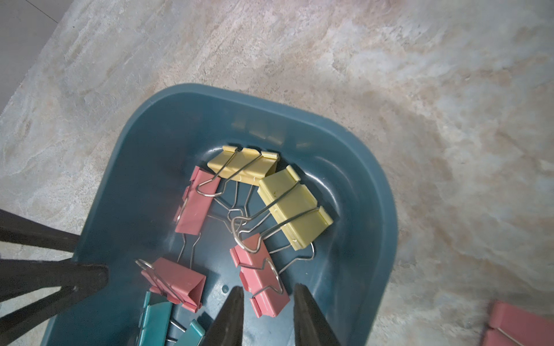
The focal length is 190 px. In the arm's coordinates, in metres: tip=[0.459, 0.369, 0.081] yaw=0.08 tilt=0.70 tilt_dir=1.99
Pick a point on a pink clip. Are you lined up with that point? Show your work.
Pink clip: pixel (260, 284)
Spot straight below the gripper: (289, 270)
Error right in the picture ≈ -0.016 m
Error up in the picture ≈ -0.006 m
Picture right, in the arm's axes = (cos(yaw), sin(yaw)) = (cos(0.08), sin(0.08)) = (0.997, 0.080)
Picture up, in the arm's axes = (-sin(yaw), cos(yaw)) = (-0.080, 0.997)
Move = error right × picture right + error up × picture up = -0.016 × (0.997, 0.080) + (-0.006) × (-0.080, 0.997) = (-0.015, -0.007) m
Target = tip + move = (0.459, 0.369) + (-0.015, -0.007) = (0.444, 0.362) m
Length of the move = √((-0.015)² + (-0.007)²) = 0.017 m
Lined up (within 0.02 m)? 0.017 < 0.02, so yes
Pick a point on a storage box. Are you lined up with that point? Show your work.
Storage box: pixel (143, 180)
Spot straight below the gripper: (289, 270)
Error right in the picture ≈ -0.099 m
Error up in the picture ≈ 0.060 m
Picture right, in the arm's axes = (cos(yaw), sin(yaw)) = (cos(0.08), sin(0.08)) = (0.997, 0.080)
Picture up, in the arm's axes = (-sin(yaw), cos(yaw)) = (-0.080, 0.997)
Move = error right × picture right + error up × picture up = -0.099 × (0.997, 0.080) + 0.060 × (-0.080, 0.997) = (-0.104, 0.052) m
Target = tip + move = (0.459, 0.369) + (-0.104, 0.052) = (0.355, 0.421) m
Length of the move = √((-0.104)² + 0.052²) = 0.116 m
Lined up (within 0.02 m)? 0.116 ≥ 0.02, so no
